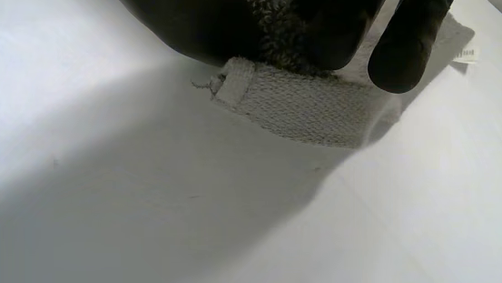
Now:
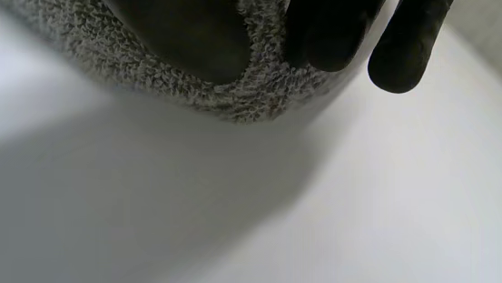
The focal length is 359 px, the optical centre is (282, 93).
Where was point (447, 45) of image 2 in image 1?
out of view
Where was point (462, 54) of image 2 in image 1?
[484, 7]
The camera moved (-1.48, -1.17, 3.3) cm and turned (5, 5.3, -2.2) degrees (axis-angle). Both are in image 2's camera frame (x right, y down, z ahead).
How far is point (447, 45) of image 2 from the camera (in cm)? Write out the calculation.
In image 1: out of view, so can't triangulate
Depth by eye ≈ 53.0 cm
